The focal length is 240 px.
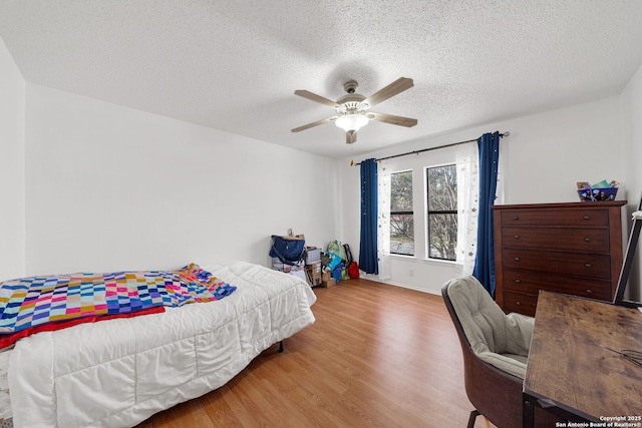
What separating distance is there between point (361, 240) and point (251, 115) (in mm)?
2928

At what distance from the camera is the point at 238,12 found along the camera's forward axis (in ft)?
4.42

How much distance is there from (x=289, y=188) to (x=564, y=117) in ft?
11.9

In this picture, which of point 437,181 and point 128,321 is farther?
point 437,181

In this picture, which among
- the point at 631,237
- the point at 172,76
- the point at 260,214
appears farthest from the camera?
the point at 260,214

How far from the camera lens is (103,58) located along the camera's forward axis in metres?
1.73

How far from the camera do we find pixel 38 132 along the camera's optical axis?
2062 millimetres

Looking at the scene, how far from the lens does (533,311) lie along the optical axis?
2381 millimetres

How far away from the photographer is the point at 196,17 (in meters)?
1.39

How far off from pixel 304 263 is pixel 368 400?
249 cm

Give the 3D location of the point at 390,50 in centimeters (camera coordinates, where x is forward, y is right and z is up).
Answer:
(166, 49, 114)

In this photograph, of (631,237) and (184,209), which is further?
(184,209)

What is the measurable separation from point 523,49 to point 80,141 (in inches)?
148

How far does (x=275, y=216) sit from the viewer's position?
388cm

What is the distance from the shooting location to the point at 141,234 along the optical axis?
8.41 feet

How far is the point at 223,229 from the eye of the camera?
323cm

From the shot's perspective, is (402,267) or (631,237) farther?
(402,267)

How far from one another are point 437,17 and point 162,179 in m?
2.92

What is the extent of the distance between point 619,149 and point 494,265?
1.66 metres

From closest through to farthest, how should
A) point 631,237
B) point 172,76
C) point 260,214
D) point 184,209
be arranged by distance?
point 631,237
point 172,76
point 184,209
point 260,214

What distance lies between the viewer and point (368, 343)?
7.84 feet

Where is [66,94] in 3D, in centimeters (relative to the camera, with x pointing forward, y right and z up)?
(218, -233, 109)

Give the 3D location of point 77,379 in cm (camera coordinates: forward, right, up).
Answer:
(124, -126, -86)
